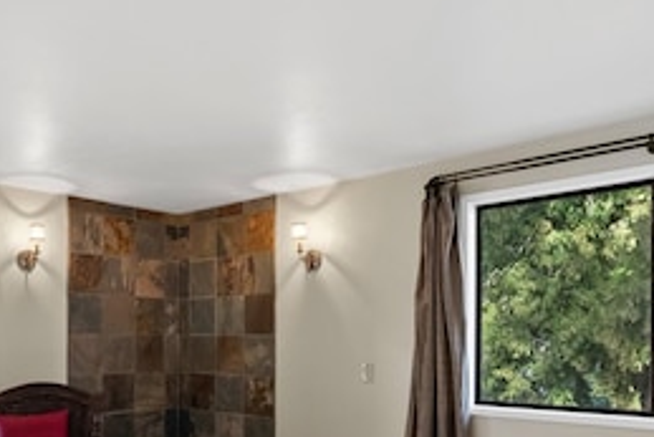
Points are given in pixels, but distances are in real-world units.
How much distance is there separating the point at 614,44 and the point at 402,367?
225 cm

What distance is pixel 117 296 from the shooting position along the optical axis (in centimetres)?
525

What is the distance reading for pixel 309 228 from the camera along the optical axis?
5.10m

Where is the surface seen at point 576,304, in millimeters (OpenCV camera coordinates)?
(1364, 523, 4256)

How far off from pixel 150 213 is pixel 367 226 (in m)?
1.89

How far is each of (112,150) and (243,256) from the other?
5.89 feet

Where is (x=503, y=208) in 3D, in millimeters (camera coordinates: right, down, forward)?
(1021, -22, 4593)

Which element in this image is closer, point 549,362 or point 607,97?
point 607,97

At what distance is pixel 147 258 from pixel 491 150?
274cm

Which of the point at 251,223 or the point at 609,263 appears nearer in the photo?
the point at 609,263

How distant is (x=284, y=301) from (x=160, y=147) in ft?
5.71

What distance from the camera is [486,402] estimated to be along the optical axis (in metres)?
4.41

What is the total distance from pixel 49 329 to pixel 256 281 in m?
1.62

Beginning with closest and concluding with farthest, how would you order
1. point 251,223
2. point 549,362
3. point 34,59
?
point 34,59 → point 549,362 → point 251,223

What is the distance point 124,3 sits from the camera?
91.5 inches

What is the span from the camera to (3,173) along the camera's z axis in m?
4.28

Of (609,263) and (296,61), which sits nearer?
(296,61)

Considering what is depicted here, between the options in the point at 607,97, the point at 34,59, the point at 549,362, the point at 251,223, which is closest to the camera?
the point at 34,59

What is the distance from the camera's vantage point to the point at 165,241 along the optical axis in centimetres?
574

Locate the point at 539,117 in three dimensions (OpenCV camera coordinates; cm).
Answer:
(99, -46, 385)

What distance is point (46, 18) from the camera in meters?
2.37

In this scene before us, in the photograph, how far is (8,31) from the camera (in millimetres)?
2431

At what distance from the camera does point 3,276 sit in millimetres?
4521
